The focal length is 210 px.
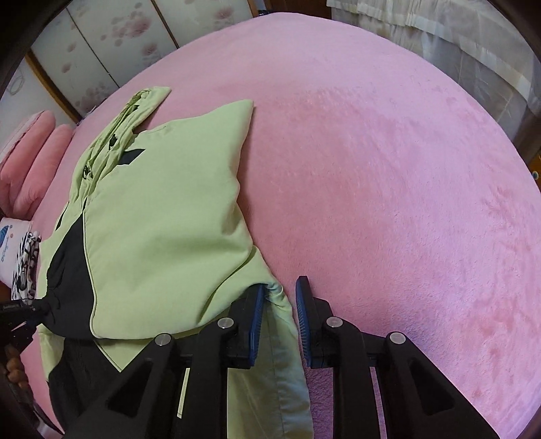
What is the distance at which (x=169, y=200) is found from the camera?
14.9 cm

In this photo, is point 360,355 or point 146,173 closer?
point 360,355

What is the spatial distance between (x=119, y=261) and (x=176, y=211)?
0.266ft

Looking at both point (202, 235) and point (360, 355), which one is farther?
point (202, 235)

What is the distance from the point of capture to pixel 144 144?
22.3 centimetres

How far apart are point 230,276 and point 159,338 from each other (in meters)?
0.058

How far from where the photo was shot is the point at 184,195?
0.475 feet

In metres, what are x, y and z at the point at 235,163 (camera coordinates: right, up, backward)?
(-0.031, 0.049, -0.149)

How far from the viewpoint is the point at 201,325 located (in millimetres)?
108

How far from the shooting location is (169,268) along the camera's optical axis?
0.129 m

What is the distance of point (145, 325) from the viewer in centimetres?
11.4

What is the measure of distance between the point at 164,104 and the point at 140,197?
0.810ft

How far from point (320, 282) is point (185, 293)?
83mm

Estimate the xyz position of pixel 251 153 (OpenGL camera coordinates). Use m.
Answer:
(-0.020, 0.062, -0.163)

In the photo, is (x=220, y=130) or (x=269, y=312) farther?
(x=220, y=130)

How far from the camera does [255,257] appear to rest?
4.70 inches

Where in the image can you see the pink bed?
[388,168]

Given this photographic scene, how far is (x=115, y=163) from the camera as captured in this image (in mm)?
241
